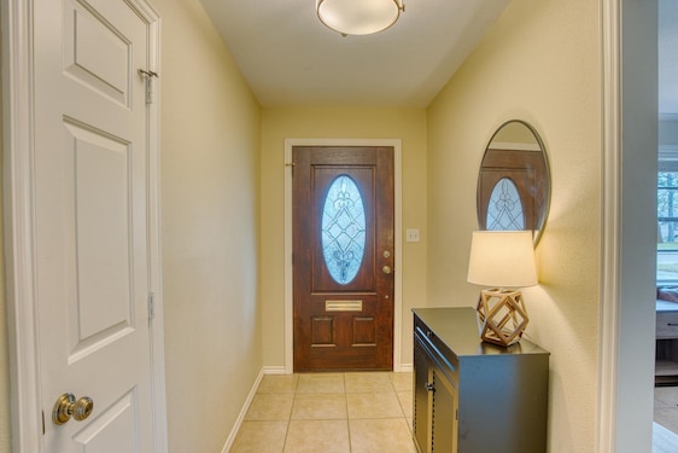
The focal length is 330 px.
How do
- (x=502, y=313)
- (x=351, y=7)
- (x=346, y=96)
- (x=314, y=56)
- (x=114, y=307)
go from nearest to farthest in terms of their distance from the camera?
(x=114, y=307) < (x=351, y=7) < (x=502, y=313) < (x=314, y=56) < (x=346, y=96)

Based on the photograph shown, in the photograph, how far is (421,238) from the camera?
3113 mm

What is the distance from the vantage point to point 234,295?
2217mm

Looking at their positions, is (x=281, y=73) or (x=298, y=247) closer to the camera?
(x=281, y=73)

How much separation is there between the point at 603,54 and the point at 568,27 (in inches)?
10.1

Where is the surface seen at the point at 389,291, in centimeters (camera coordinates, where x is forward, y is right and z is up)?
(307, 47, -61)

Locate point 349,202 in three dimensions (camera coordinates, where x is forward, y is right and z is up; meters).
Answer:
(3.08, 0.10, 0.22)

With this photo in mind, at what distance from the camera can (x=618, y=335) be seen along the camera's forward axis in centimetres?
106

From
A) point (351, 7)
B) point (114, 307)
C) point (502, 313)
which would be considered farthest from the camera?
point (502, 313)

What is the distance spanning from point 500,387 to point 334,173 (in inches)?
86.5

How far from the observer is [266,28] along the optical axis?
1891 mm

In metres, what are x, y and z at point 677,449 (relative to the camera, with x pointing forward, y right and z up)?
(1.58, 1.64, -1.08)

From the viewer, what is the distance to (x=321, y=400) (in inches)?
101

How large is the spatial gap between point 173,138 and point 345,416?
2.11m

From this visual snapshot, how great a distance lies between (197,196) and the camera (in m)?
1.63

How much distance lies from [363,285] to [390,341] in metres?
0.58

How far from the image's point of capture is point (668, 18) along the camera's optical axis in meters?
1.78

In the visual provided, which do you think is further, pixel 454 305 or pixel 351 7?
pixel 454 305

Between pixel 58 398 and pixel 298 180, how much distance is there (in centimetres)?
244

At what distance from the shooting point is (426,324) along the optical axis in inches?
68.5

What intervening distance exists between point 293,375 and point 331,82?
8.31ft

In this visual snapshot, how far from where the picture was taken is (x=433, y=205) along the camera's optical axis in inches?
115

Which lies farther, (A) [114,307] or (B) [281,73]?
(B) [281,73]
